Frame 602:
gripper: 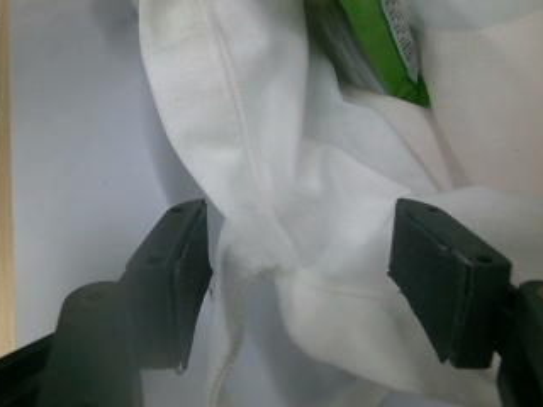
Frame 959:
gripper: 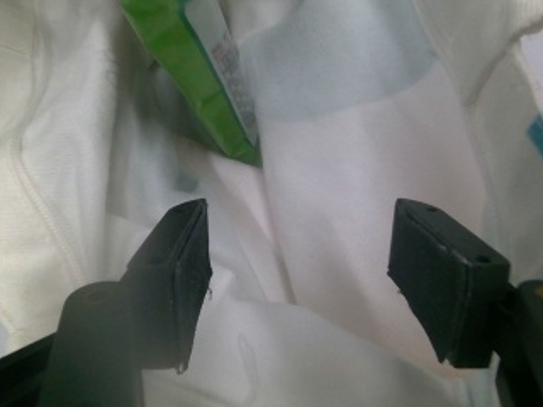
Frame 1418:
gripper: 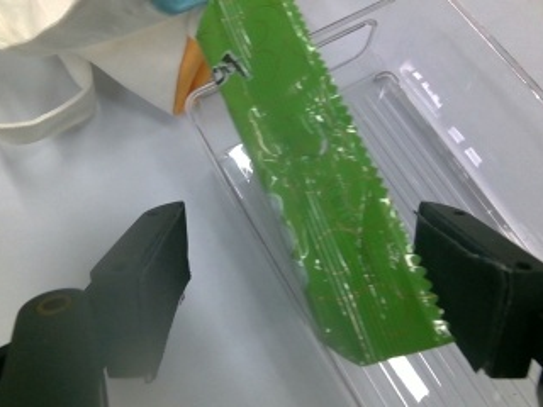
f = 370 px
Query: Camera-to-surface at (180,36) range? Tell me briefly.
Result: The camera is 21.1 centimeters from the surface at (180,36).
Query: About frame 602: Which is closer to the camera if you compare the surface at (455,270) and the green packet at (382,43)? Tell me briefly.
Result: The surface at (455,270), I think.
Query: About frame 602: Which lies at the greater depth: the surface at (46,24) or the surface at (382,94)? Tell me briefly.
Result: The surface at (46,24) sits farther back.
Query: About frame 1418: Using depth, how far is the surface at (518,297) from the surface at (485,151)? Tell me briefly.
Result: About 22.2 centimeters apart.
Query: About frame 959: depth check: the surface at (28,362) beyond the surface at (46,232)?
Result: Nope
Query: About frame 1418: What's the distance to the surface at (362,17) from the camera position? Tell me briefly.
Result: Close to 28.7 centimeters.
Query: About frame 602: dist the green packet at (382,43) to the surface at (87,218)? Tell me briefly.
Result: Just about 16.5 centimeters.
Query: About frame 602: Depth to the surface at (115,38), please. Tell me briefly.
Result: Close to 24.8 centimeters.
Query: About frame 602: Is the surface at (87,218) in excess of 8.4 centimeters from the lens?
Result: Yep
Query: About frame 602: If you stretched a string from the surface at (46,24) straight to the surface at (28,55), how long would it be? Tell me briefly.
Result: Around 3.1 centimeters.
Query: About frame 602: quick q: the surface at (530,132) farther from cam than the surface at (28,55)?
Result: Nope
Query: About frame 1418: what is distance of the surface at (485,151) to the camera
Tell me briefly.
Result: About 25.7 centimeters.
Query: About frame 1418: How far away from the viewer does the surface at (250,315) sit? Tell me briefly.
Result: The camera is 21.9 centimeters from the surface at (250,315).
